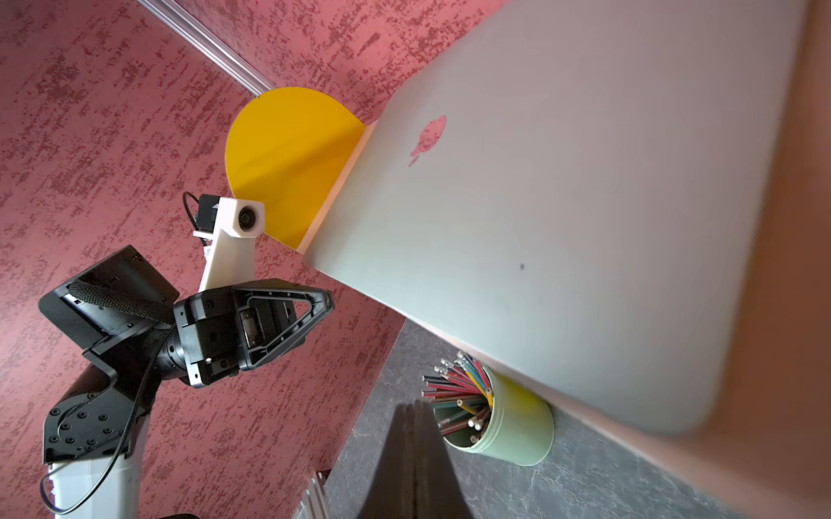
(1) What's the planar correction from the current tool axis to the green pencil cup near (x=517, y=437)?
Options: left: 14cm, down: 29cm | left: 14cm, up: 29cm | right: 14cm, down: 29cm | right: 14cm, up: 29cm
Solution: right: 14cm, down: 29cm
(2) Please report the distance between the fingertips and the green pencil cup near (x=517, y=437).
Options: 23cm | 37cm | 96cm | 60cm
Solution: 37cm
